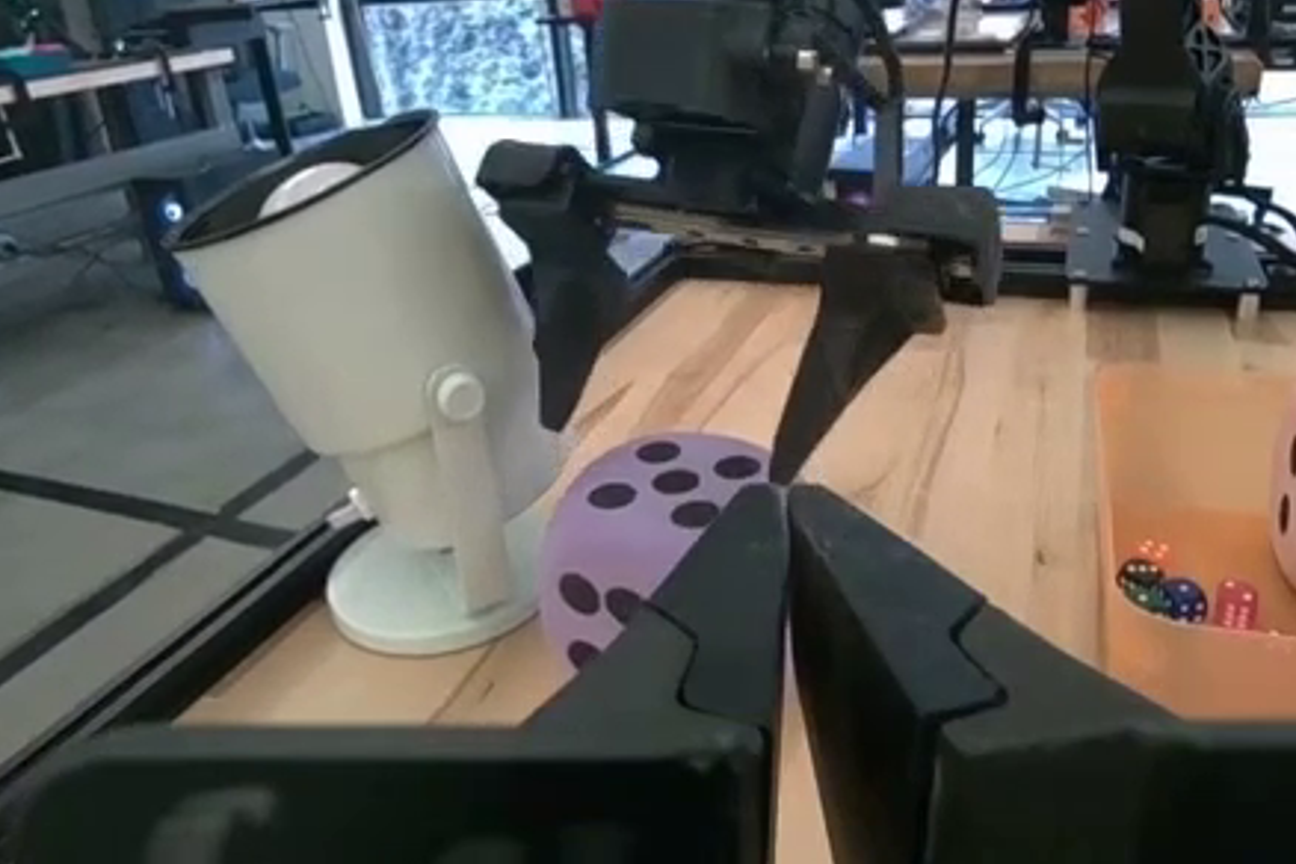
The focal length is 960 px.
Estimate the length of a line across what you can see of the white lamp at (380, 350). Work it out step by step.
True size ≈ 20.9 cm
Endpoints: (296, 158), (504, 632)
Size in the image = √((504 - 296)² + (632 - 158)²) = 518 px
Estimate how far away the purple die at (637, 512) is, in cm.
34.8
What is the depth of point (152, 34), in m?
3.502
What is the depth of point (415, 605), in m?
0.400
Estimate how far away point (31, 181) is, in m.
3.023
